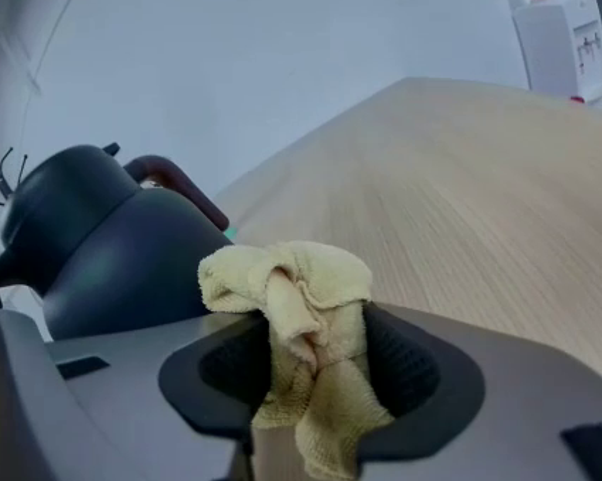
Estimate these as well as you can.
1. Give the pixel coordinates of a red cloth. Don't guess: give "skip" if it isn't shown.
skip
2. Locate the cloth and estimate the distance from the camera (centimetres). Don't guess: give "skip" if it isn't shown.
(296, 313), 9.0 cm
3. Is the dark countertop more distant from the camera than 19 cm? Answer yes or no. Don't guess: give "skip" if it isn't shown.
skip
